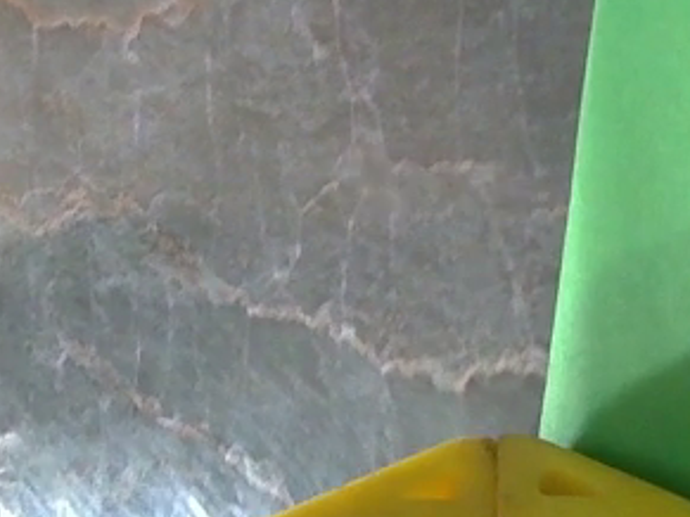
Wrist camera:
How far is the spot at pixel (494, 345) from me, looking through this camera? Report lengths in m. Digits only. 0.10
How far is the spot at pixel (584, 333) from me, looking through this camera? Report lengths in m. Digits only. 0.09
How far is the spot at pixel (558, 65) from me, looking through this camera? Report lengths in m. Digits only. 0.09
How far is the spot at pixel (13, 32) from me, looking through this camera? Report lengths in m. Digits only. 0.21
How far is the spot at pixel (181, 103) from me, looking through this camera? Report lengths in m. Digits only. 0.15
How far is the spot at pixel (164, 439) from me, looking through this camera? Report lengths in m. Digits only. 0.16
